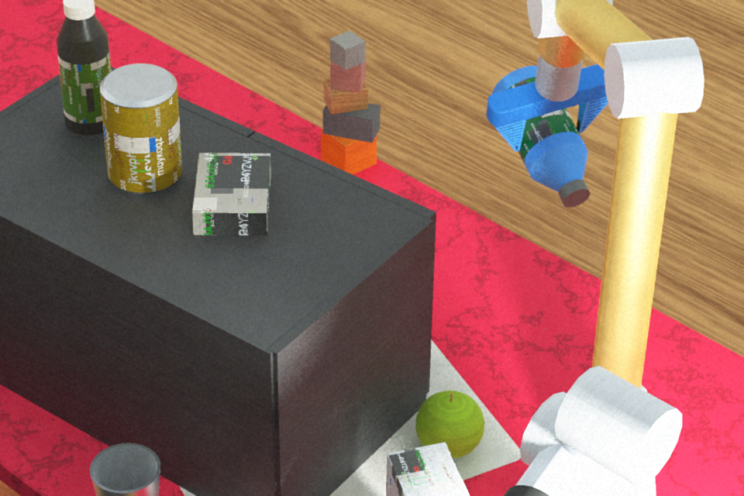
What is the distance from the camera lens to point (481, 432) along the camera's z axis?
194.9 cm

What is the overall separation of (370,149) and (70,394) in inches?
21.61

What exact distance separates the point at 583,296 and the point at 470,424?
11.92 inches

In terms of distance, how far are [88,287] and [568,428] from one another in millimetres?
547

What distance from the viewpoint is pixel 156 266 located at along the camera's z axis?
182.4cm

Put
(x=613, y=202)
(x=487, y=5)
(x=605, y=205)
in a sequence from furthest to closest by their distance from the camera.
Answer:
(x=487, y=5), (x=605, y=205), (x=613, y=202)

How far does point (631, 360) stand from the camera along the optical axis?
1803 mm

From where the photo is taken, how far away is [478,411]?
76.71 inches

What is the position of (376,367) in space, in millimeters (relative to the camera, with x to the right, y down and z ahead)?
(4, 117, 1904)

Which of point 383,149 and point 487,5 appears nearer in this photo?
point 383,149

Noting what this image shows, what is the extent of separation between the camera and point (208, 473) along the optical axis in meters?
1.892

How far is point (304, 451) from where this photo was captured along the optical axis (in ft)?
6.058

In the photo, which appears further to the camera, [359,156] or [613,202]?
[359,156]

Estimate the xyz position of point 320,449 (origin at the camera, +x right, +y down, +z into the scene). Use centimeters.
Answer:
(-5.0, 19.5, 187.2)

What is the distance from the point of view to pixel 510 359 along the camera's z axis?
6.855 ft

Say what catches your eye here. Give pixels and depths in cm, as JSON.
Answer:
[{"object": "block", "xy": [347, 49], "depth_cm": 224.2}]

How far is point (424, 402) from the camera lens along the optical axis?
77.14 inches

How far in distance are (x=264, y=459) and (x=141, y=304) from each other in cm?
18.5
